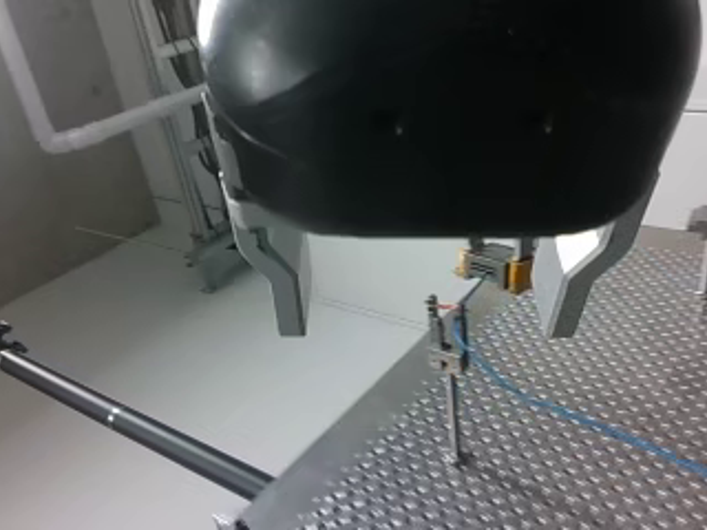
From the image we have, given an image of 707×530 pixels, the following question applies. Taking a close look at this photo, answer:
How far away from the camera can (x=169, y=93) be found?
7.087ft

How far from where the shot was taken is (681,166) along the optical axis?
4.150ft

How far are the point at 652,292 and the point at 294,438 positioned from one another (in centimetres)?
109.3

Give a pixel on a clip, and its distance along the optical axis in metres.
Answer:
(440,356), 0.538 metres

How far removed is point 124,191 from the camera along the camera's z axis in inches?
113.51

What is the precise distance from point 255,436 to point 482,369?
1122mm

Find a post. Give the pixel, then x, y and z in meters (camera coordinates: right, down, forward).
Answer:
[456, 407], at (0.087, 0.121, 0.566)

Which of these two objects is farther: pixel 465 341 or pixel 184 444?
pixel 184 444

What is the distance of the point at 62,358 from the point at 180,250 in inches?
28.88

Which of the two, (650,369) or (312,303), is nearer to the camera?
(650,369)

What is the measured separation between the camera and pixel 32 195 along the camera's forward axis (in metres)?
2.560

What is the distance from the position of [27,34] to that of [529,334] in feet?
7.846

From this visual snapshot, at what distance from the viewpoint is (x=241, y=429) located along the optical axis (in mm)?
1738

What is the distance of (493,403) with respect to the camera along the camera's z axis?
2.154 ft

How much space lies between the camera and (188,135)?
2268mm

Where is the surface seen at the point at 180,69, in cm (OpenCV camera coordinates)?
(-54.6, -61.6, 215.6)

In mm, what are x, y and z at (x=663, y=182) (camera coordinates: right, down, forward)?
(603, -161, 1297)

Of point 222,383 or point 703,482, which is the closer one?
point 703,482

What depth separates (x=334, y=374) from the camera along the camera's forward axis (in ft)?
6.155
